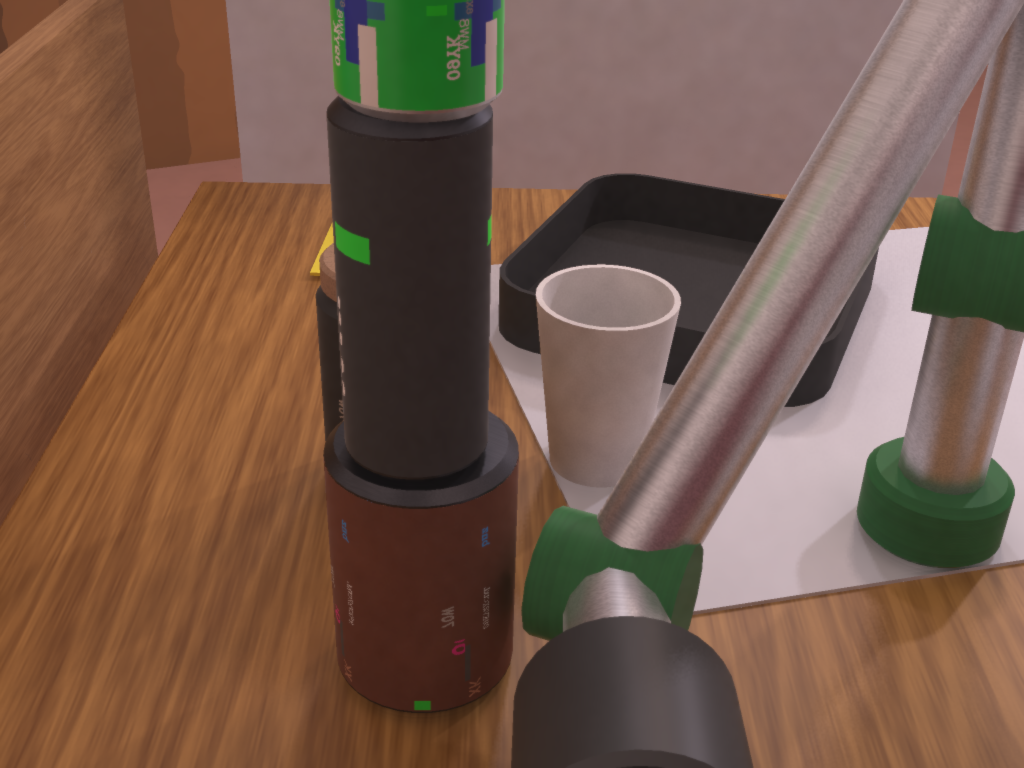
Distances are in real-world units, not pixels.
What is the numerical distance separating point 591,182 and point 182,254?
0.292m

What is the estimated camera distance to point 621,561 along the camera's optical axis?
1.486ft

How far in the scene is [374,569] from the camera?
453 millimetres

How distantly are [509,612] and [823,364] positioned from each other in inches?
11.14

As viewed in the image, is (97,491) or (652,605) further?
(97,491)

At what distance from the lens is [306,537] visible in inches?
23.10

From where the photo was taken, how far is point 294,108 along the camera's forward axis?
113.5 centimetres

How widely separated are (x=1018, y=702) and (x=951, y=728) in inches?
1.40

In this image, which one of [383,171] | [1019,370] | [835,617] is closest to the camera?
[383,171]

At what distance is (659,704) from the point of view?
353mm

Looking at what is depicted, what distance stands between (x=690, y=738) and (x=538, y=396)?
368 millimetres

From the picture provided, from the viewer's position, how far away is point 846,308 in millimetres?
716

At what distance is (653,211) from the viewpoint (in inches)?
35.39

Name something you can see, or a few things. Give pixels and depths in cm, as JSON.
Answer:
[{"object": "can", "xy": [424, 576], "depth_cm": 45.1}]

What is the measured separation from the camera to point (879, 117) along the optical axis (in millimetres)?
456

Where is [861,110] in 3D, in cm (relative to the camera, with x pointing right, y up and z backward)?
(13.1, 10.3, -46.1)

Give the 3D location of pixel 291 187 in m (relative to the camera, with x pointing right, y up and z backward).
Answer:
(-0.173, 0.154, -0.961)

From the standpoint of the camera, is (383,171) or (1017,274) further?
(1017,274)
